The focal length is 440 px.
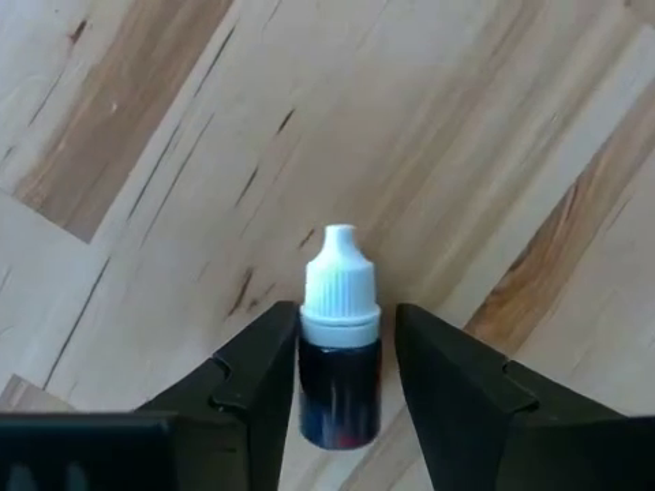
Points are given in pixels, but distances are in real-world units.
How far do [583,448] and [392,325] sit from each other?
0.06 metres

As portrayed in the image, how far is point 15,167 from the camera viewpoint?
3.64 inches

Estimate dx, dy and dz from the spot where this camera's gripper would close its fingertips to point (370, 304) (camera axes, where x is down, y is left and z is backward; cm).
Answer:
(-0.8, -0.3, 1.7)

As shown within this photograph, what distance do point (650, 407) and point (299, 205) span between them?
9.9 centimetres

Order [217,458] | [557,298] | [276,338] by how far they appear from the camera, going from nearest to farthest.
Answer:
1. [217,458]
2. [276,338]
3. [557,298]

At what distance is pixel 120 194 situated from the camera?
0.09m

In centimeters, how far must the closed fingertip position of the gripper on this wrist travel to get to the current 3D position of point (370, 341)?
1.7

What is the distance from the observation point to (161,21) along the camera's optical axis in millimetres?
87

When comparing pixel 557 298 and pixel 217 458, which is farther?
pixel 557 298

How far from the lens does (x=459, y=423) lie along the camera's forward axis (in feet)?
0.24

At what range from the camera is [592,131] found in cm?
9.5

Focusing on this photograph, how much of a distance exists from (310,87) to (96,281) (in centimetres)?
6.4

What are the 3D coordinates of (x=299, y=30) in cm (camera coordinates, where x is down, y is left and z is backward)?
(-4.3, 0.6, -8.9)

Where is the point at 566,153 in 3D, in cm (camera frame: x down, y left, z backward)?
(-2.0, -5.1, -9.6)

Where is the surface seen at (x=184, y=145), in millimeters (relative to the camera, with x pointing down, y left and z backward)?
(-21, 30, -93)

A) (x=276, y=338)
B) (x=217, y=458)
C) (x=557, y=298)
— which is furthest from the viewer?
(x=557, y=298)

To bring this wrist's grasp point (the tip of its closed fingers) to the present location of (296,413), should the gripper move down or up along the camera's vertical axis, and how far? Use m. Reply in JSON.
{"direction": "down", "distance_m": 0.021}

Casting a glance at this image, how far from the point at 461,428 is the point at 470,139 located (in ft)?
0.19

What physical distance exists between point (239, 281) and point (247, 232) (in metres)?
0.01

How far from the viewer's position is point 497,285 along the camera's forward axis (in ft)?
0.33

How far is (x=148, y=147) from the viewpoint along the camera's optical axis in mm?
93

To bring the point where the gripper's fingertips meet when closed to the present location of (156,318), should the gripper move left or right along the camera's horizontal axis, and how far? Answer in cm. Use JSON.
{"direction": "left", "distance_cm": 4.6}

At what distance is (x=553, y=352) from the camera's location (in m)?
0.10

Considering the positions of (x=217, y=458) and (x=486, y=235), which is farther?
(x=486, y=235)

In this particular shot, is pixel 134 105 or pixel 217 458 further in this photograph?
pixel 134 105

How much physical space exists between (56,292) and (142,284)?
0.067ft

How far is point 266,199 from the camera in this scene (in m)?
0.10
